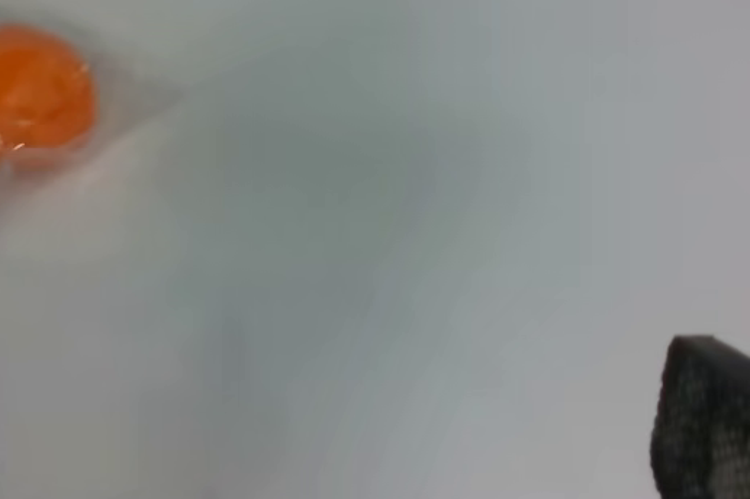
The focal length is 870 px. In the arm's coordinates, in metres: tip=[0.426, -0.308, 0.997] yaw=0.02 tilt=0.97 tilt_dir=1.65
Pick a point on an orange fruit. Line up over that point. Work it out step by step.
Orange fruit: at (15, 93)
Spot straight below the gripper: below the picture
Gap right in the picture ≈ -0.154 m
Gap up in the picture ≈ 0.230 m
Picture right, in the arm's axes = (cos(yaw), sin(yaw)) = (cos(0.02), sin(0.02)) = (1.000, 0.020)
Picture up, in the arm's axes = (-sin(yaw), cos(yaw)) = (-0.020, 1.000)
Move = gap right · picture right + gap up · picture up = -0.154 · (1.000, 0.020) + 0.230 · (-0.020, 1.000) = (-0.159, 0.227) m
Goal = tip + move = (0.426, -0.308) + (-0.159, 0.227) = (0.267, -0.081) m
Distance to move = √((-0.159)² + 0.227²) = 0.277 m
Lined up before moving (within 0.02 m)? 0.277 ≥ 0.02, so no
